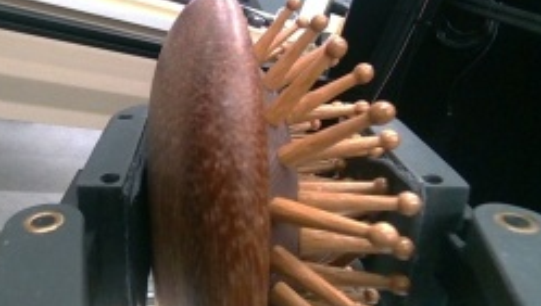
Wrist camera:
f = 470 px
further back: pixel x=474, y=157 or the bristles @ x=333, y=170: Pixel x=474, y=157.
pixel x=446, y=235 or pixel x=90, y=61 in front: Pixel x=446, y=235.
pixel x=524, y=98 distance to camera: 127.8 centimetres.
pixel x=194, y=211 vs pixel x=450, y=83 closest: Pixel x=194, y=211.
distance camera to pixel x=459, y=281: 8.5 centimetres.
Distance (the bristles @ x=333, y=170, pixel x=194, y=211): 4.8 centimetres.
